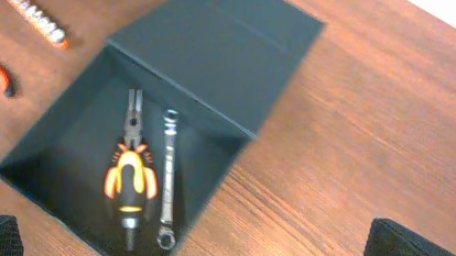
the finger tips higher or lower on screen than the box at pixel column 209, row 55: lower
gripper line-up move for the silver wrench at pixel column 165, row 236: left 3.3 centimeters, down 23.7 centimeters
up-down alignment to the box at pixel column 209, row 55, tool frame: down 5.9 centimeters
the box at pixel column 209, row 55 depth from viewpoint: 45.0 centimeters
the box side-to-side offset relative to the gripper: right 1.8 centimeters
